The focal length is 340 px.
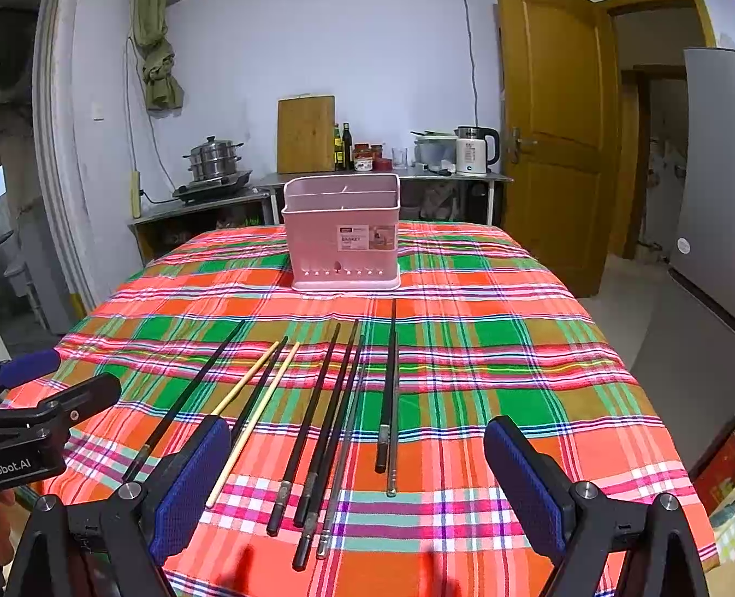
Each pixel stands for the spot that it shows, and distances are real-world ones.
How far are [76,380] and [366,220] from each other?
41.0 cm

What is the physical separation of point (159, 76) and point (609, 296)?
316.5 cm

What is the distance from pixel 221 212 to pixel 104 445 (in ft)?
4.879

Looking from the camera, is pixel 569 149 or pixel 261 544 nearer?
pixel 261 544

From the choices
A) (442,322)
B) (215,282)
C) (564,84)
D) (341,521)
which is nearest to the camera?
(341,521)

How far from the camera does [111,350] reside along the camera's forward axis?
0.337 m

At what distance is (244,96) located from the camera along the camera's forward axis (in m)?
1.573

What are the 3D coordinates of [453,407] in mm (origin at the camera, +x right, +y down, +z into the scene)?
(69, 86, 251)

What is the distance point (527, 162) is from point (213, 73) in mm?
1797

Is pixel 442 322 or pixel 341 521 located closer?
pixel 341 521

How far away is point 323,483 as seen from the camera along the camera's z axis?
0.196 m

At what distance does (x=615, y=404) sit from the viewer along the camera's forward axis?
8.95 inches

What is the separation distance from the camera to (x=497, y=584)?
0.123m

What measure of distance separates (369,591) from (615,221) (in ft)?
11.267

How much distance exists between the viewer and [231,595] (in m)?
0.120

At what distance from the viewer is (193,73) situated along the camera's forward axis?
4.745 feet

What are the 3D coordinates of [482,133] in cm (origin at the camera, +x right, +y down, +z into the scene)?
(53.5, -77.2, 136.0)

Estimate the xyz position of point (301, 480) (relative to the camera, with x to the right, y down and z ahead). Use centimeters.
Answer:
(-4.4, 12.1, 19.8)

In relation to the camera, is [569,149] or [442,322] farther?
[569,149]

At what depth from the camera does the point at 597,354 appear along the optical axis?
290 millimetres

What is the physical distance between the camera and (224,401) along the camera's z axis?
26.1 cm

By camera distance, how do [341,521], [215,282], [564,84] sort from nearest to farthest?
[341,521]
[215,282]
[564,84]

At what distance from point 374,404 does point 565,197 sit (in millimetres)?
1854
